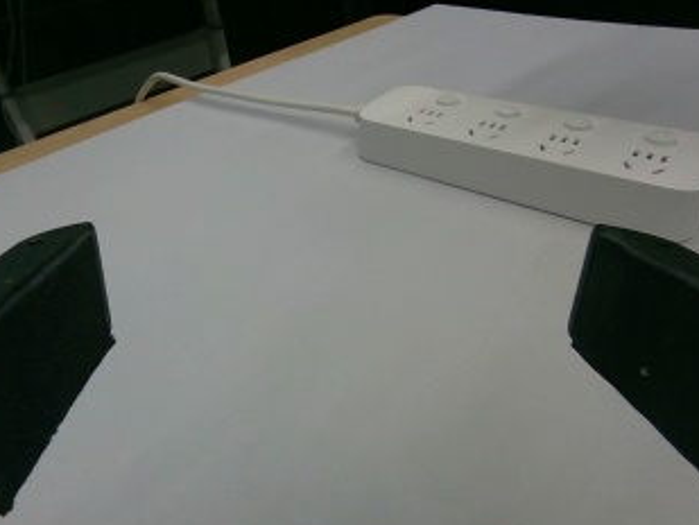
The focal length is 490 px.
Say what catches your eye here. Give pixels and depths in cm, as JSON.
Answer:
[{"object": "power strip", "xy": [550, 152], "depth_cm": 28.0}]

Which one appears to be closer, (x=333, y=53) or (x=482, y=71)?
(x=482, y=71)

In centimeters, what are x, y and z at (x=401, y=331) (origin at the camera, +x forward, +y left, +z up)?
(22.5, -2.3, -3.1)

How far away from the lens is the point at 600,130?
298 millimetres

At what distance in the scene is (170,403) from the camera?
7.80 inches

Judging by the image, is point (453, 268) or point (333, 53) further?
point (333, 53)

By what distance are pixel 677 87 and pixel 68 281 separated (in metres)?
0.483

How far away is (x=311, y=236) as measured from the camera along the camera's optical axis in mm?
286

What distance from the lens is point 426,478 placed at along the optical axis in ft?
0.560

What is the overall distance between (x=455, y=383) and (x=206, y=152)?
27.3cm

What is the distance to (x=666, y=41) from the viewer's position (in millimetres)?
508

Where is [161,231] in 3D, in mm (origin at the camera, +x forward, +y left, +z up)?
(298, 118, 19)

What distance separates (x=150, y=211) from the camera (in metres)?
0.318

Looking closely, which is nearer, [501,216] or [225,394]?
[225,394]

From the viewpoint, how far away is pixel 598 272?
0.094 m

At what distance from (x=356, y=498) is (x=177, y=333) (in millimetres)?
116

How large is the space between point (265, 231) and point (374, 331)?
0.339 ft

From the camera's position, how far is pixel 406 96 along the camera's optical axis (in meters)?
0.359
